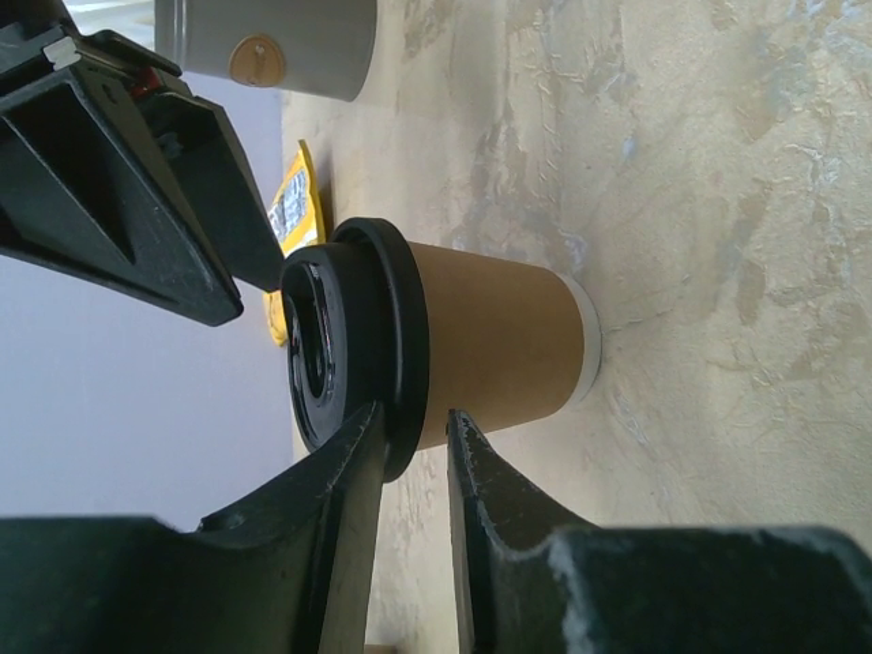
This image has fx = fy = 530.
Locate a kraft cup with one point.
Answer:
column 491, row 348
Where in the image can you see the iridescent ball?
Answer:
not visible
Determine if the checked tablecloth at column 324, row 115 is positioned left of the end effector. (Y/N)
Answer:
not in this picture
